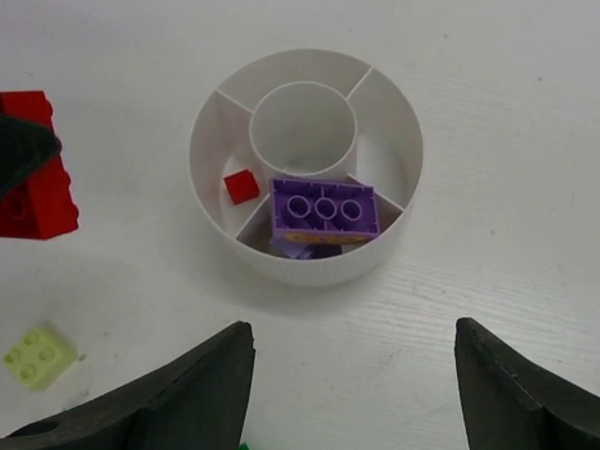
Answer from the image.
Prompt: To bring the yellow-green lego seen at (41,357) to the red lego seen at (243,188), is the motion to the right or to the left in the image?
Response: right

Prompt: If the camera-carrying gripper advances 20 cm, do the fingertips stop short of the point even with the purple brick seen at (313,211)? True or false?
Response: false

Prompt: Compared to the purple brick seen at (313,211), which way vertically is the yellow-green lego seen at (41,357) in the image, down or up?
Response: down

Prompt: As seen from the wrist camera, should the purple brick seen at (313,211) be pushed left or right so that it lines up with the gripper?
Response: right

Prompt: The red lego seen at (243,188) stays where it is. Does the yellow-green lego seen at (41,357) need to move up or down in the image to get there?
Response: up

